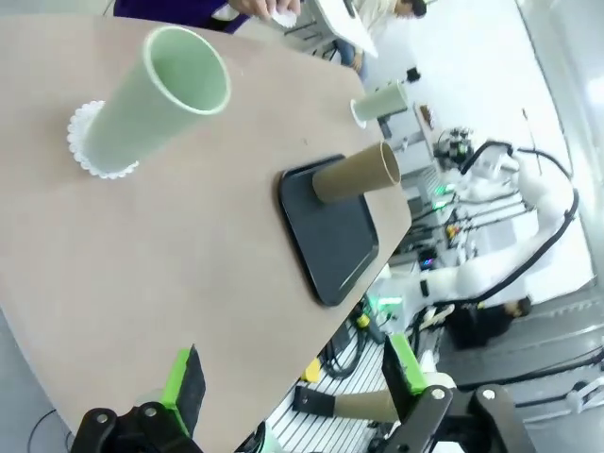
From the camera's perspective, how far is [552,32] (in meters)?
2.429

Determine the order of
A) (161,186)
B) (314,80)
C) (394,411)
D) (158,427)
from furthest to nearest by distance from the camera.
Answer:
1. (314,80)
2. (394,411)
3. (161,186)
4. (158,427)

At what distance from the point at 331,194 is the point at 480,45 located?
129.81 inches

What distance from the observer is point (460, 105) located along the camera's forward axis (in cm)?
304.8

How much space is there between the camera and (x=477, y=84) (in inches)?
114.51

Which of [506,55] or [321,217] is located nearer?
[321,217]

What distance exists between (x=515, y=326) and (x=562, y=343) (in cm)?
60.7

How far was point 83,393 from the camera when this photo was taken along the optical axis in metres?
0.244

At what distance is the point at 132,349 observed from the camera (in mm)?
302

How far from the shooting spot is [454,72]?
2951 mm

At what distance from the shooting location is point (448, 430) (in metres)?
0.091

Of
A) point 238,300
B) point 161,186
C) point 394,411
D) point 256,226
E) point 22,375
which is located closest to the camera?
point 22,375

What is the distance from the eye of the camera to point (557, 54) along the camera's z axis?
2485 mm

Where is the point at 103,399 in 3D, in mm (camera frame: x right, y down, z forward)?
(-180, 155, 257)

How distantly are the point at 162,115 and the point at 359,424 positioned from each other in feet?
3.046

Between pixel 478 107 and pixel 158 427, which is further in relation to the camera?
pixel 478 107

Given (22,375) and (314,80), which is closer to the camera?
(22,375)

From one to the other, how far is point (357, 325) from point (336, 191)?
49.2 cm

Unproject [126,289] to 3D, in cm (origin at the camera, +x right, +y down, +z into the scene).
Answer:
(-17.3, 5.7, 31.7)

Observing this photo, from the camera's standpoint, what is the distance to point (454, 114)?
10.197 feet

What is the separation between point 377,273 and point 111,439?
0.835m

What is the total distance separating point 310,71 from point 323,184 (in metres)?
0.423

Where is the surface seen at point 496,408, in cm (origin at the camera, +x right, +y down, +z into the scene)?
(6.0, 5.2, 8.0)
